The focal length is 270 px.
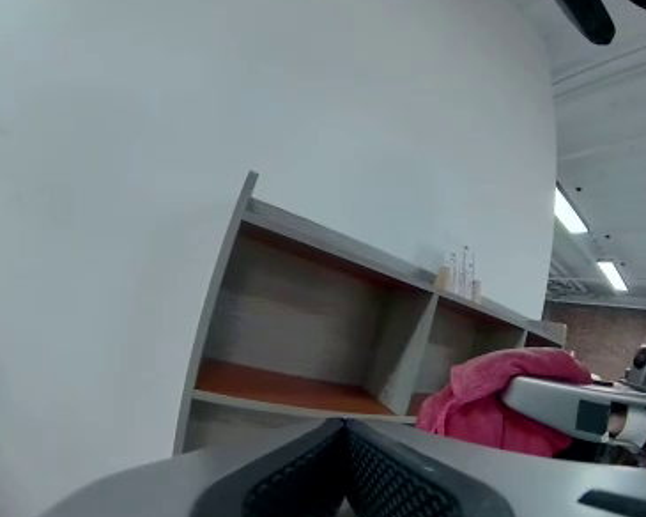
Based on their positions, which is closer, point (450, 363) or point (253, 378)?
point (253, 378)

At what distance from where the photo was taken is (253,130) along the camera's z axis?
17.85 inches

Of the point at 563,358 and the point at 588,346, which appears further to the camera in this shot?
the point at 588,346

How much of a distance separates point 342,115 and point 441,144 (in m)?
0.270

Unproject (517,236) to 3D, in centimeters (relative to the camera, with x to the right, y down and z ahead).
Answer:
(60.2, -8.1, 70.7)

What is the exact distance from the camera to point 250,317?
1.399 ft

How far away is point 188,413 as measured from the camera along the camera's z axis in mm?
269

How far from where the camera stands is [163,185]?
400 millimetres

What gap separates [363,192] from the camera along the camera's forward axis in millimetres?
519

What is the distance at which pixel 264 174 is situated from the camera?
455 mm

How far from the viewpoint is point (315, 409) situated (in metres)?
0.333

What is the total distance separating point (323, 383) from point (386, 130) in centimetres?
53.4

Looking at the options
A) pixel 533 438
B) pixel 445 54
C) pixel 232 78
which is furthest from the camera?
pixel 445 54

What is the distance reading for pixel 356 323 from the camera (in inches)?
19.36

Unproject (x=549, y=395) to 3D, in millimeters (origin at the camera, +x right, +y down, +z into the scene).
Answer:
(142, 85, 120)

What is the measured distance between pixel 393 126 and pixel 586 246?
13.971 feet

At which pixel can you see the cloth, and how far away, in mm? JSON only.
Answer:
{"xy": [480, 397], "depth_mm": 151}

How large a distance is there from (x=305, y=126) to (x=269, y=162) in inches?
4.03
